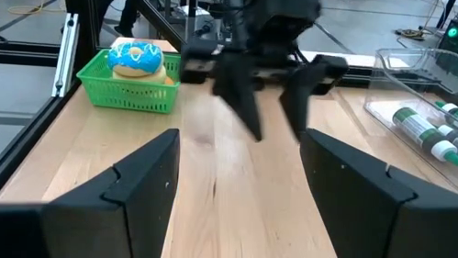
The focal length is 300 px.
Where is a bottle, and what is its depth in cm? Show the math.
Position in the image: (410, 121)
Opposite edges: (422, 149), (438, 131)
Apparent size = √((438 − 422)² + (149 − 131)²) = 24 px
Actual size ≈ 3.2 cm
Depth = focal length × actual size ÷ apparent size = 300 × 3.2 ÷ 24 = 40.0 cm
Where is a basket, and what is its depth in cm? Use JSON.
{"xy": [112, 93], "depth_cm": 43.9}
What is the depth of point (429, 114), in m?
0.41
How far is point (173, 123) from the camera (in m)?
0.44
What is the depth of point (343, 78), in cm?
59.6
